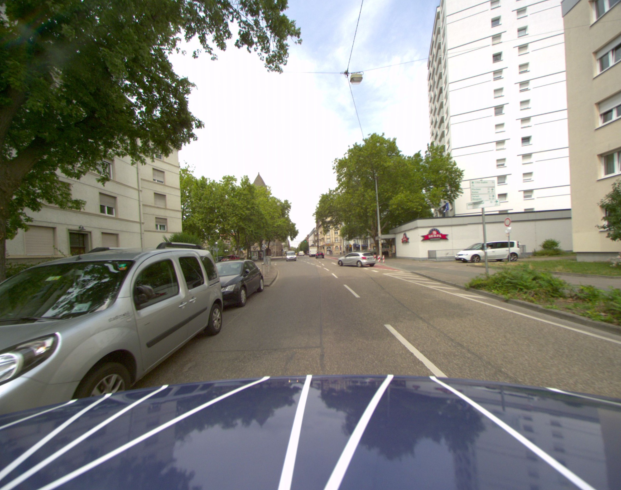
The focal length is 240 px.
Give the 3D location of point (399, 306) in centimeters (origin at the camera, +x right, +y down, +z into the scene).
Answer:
(279, 190, 739)

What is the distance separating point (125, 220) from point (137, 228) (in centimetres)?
159

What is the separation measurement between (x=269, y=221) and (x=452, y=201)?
1387 inches

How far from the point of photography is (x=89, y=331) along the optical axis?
220 cm

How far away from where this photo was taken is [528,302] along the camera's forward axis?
257 inches

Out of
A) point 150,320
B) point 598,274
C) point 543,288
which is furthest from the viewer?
point 598,274

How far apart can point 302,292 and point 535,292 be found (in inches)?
290

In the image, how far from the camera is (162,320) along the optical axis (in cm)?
310

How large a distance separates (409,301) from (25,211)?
1190 centimetres

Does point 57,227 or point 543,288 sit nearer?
point 543,288

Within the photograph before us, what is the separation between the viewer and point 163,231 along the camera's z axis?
30230 mm

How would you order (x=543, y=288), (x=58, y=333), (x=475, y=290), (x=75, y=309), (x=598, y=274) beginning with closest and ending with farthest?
(x=58, y=333) < (x=75, y=309) < (x=543, y=288) < (x=475, y=290) < (x=598, y=274)

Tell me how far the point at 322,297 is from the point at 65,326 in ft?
24.9

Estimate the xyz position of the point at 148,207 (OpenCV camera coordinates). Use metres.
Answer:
(-19.08, -4.39, 28.47)

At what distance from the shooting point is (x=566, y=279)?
1017 cm

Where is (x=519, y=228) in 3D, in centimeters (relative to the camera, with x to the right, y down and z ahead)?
(2098, -165, 2422)

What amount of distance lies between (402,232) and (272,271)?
59.2 feet

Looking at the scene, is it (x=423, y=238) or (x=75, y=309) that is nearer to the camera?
(x=75, y=309)

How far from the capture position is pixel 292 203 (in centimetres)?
7279

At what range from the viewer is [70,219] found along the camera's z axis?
616 inches

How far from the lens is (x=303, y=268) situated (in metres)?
23.6

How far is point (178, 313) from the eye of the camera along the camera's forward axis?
345cm

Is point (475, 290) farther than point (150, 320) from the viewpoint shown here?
Yes
